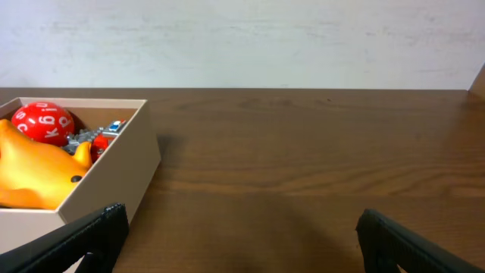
Straight-line distance, gripper fingertips to the toy at pixel (42, 173) in millimeters? Digits only.

249

Exercise: find the lateral displacement from the fingertips to the red ball at pixel (42, 120). Answer in millimeters. Digits only. Use signs: + is right.

-247

Quick check: fingertips to the red ball at pixel (42, 120), along the approach axis, how far in millimeters? Digits only.

209

